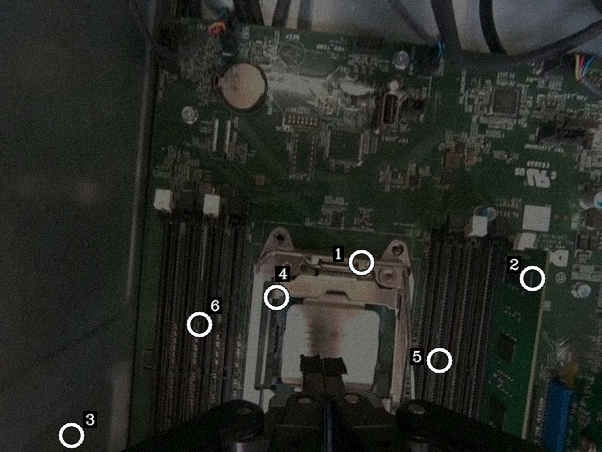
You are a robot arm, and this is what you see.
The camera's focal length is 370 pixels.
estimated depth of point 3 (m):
0.133
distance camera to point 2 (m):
0.153
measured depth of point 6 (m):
0.175
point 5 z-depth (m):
0.179
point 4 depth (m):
0.172
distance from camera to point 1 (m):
0.171
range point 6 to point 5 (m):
0.116
